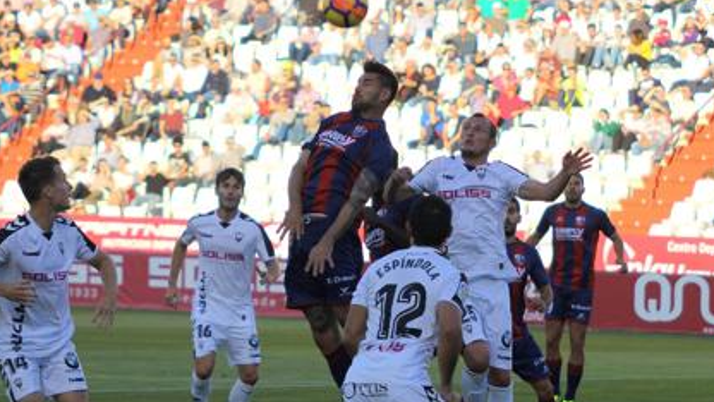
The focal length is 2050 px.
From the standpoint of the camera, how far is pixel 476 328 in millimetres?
12583

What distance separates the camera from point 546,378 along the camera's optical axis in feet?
48.3

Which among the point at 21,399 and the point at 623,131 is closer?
the point at 21,399

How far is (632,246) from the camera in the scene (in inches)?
1435

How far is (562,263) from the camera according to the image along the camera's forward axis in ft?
67.9

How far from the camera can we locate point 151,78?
146 feet

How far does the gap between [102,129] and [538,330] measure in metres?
13.7

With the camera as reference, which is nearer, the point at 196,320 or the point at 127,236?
the point at 196,320

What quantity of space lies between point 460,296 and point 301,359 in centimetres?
1510

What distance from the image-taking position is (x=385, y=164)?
42.2 feet

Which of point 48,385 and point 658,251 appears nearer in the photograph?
point 48,385

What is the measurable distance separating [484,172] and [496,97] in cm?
2692

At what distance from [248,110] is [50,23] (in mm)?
6676

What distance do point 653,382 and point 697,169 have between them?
51.3 ft

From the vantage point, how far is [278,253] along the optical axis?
128 ft

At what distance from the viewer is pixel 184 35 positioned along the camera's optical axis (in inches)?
1786

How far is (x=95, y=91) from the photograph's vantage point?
44.3m

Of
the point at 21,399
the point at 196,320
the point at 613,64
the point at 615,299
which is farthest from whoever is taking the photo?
the point at 613,64

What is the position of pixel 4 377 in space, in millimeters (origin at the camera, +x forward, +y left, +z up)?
(11467, 1970, -983)

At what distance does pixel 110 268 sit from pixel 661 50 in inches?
1126

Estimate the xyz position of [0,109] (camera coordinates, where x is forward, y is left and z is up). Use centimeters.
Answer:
(4528, 784, 202)

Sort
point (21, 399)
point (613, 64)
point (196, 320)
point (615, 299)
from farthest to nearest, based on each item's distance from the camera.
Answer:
point (613, 64) > point (615, 299) > point (196, 320) > point (21, 399)

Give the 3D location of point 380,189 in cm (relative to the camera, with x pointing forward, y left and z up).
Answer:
(1290, -15, 7)
